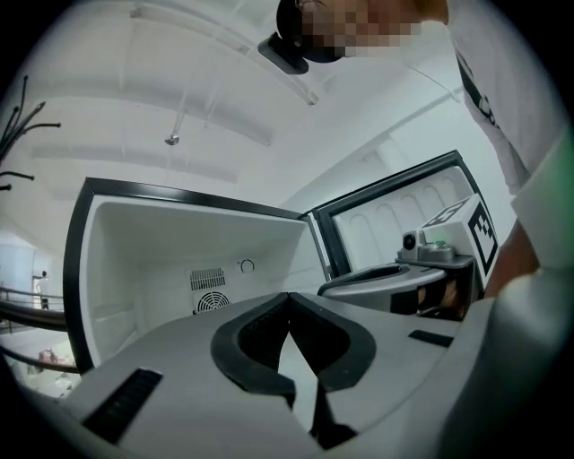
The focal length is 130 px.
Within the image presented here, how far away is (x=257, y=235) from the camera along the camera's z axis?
0.304m

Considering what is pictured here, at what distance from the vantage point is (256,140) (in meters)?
2.841

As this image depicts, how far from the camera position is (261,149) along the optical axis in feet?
10.379

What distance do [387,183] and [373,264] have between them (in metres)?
0.190

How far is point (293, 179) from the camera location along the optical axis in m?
2.800

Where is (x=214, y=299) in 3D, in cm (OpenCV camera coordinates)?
(-18.3, 17.9, 29.1)

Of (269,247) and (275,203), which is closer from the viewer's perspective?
(269,247)

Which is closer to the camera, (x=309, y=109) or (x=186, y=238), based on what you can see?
(x=186, y=238)

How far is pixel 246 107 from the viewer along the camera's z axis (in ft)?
6.694

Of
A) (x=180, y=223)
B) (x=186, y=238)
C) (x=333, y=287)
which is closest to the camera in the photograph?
(x=333, y=287)

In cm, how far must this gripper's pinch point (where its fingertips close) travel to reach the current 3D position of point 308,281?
22.9

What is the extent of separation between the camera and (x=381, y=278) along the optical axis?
0.322 ft

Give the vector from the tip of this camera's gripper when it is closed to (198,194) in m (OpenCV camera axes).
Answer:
(-0.137, -0.102, 0.062)

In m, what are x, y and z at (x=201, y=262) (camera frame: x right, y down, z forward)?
(-0.225, 0.088, 0.311)

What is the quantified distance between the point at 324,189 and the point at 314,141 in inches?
40.89

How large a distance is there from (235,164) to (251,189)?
82.5cm

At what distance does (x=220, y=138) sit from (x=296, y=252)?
3413 mm

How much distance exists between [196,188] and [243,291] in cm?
417.3

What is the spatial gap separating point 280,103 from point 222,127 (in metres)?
1.283

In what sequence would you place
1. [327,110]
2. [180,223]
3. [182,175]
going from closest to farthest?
[180,223]
[327,110]
[182,175]

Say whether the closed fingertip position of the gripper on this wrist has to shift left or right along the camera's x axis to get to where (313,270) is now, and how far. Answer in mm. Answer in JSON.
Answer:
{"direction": "right", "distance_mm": 53}

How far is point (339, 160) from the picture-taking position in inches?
84.33

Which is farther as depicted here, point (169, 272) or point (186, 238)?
point (169, 272)

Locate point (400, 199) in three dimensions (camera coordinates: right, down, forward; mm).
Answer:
(264, -68, 261)

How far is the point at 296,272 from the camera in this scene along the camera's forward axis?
1.132 feet

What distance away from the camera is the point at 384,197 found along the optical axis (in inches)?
10.81

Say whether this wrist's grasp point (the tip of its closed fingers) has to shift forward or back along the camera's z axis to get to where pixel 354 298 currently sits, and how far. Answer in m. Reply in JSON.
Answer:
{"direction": "back", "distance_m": 0.019}
